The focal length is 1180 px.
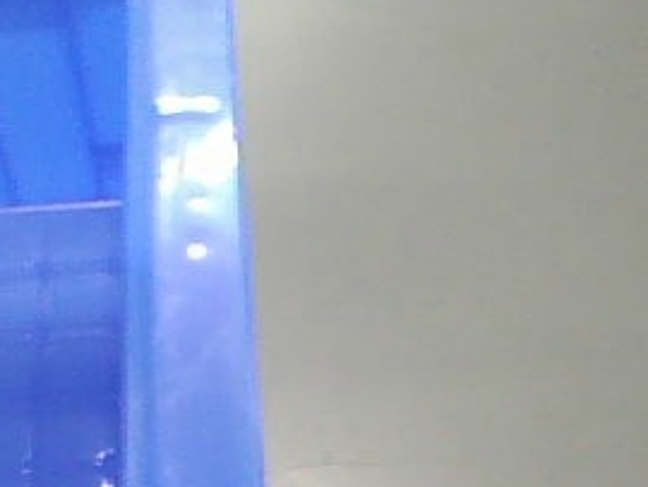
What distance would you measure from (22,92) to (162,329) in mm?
192

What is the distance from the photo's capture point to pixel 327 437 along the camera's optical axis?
1346mm

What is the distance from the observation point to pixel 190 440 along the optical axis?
0.105 meters

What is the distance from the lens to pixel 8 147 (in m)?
0.313

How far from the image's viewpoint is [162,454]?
103mm

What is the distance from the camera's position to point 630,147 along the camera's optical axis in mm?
1608

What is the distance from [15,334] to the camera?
1.058ft

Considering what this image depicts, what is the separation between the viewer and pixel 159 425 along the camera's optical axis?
107 millimetres

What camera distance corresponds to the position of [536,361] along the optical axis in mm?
1387

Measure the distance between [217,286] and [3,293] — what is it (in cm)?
22.1

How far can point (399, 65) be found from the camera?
1.711m

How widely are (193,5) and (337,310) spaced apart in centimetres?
129.6

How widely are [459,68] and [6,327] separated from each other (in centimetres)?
141.0

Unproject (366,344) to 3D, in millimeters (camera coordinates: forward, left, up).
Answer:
(1423, -49, -121)

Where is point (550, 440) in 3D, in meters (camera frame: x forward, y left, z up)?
(1.322, -0.245, -0.216)

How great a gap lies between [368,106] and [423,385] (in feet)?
1.504

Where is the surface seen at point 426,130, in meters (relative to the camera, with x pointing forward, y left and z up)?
(1.622, -0.134, 0.150)
